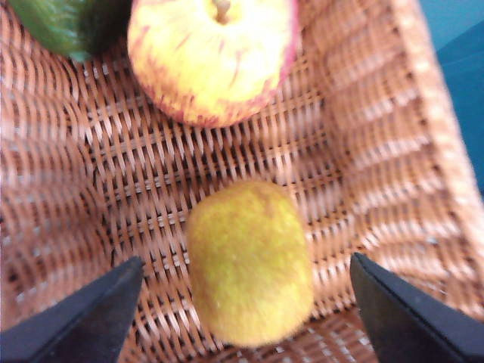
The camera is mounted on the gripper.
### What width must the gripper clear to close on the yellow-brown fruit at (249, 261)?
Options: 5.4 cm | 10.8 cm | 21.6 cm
5.4 cm

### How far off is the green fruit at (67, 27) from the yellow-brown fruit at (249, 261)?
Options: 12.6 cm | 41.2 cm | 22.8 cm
12.6 cm

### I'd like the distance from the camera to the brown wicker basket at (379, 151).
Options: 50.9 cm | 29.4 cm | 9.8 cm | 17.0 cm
17.0 cm

